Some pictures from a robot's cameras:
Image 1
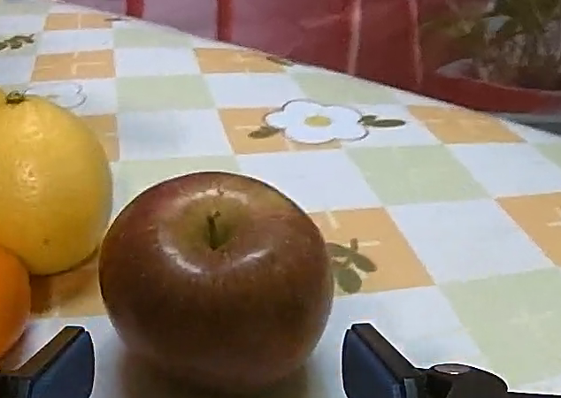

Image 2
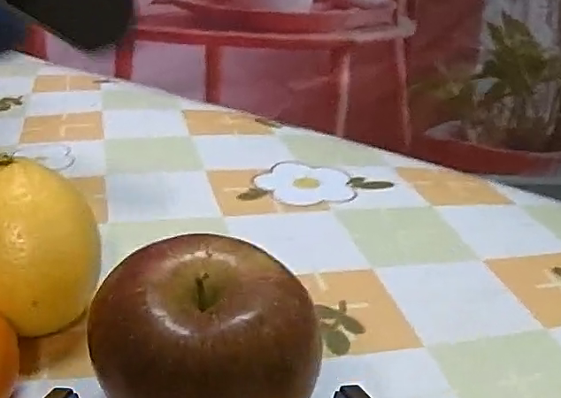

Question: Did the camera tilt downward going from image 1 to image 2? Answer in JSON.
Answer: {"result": "no"}

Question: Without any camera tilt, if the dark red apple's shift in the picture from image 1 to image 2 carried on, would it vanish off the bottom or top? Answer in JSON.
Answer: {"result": "bottom"}

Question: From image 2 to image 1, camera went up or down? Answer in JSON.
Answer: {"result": "down"}

